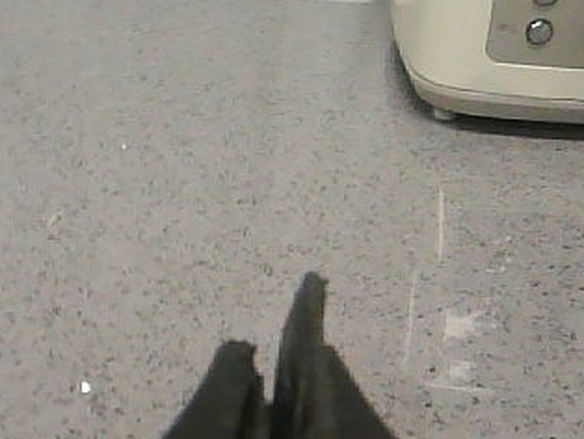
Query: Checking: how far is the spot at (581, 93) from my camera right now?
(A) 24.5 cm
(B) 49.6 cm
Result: (B) 49.6 cm
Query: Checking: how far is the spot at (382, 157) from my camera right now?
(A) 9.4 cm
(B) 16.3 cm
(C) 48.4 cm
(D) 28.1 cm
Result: (C) 48.4 cm
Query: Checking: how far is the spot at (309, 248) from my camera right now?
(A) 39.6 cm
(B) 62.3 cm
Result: (A) 39.6 cm
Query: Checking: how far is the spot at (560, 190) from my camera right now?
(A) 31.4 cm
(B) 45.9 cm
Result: (B) 45.9 cm
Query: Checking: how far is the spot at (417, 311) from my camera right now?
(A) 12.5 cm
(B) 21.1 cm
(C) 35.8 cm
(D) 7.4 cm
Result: (C) 35.8 cm
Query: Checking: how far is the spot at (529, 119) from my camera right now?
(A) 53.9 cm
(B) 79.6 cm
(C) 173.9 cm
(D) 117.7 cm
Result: (A) 53.9 cm
